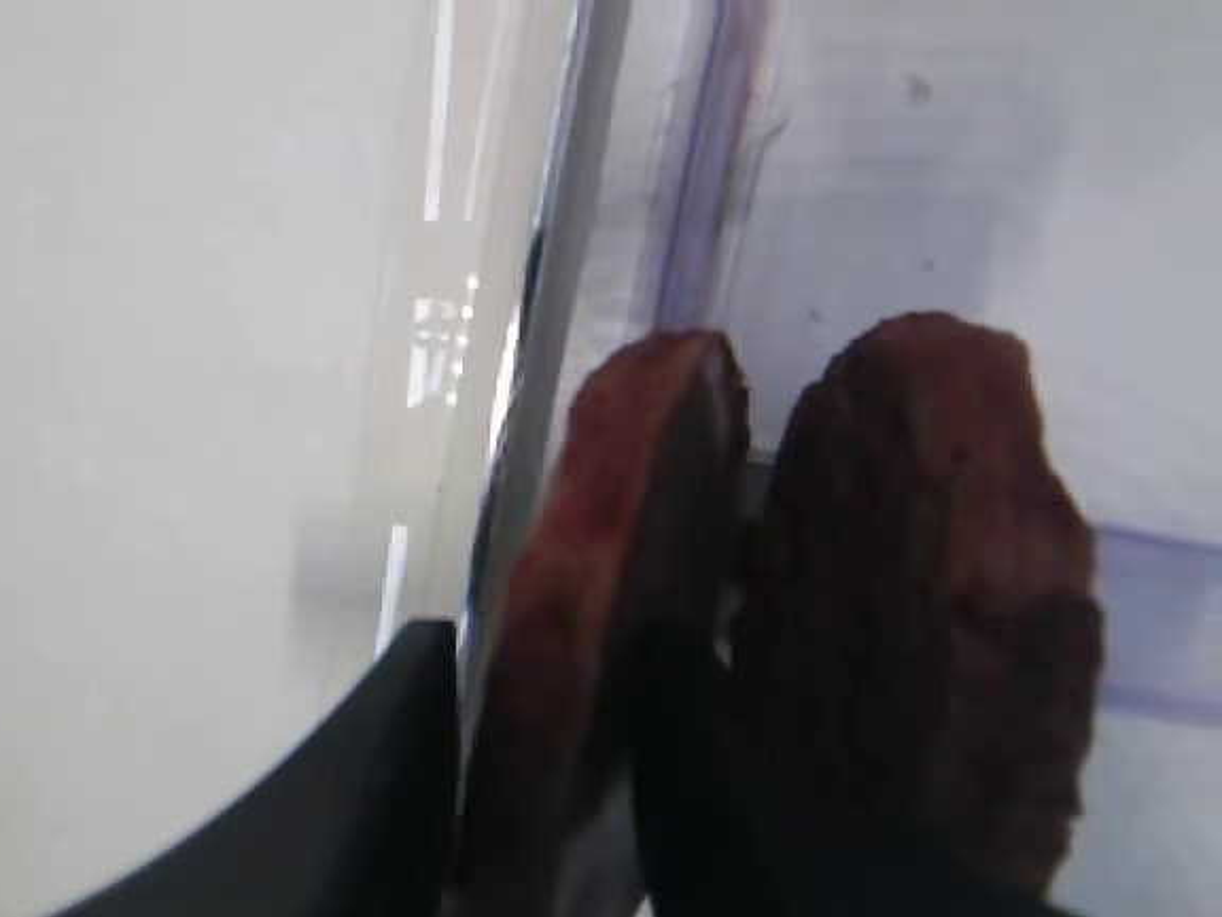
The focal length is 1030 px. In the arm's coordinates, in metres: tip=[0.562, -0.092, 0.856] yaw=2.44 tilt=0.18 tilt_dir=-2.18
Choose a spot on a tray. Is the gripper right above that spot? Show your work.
Tray: pixel (442, 351)
Going straight down, the gripper lands at: (545, 689)
Error right in the picture ≈ -0.019 m
Error up in the picture ≈ 0.034 m
Picture right, in the arm's axes = (cos(yaw), sin(yaw)) = (cos(2.44), sin(2.44)) = (-0.764, 0.645)
Picture up, in the arm's axes = (-sin(yaw), cos(yaw)) = (-0.645, -0.764)
Move = error right × picture right + error up × picture up = -0.019 × (-0.764, 0.645) + 0.034 × (-0.645, -0.764) = (-0.007, -0.038) m
Goal = tip + move = (0.562, -0.092) + (-0.007, -0.038) = (0.555, -0.130) m
Distance to move = √((-0.007)² + (-0.038)²) = 0.039 m
Lined up (within 0.02 m)? 0.039 ≥ 0.02, so no
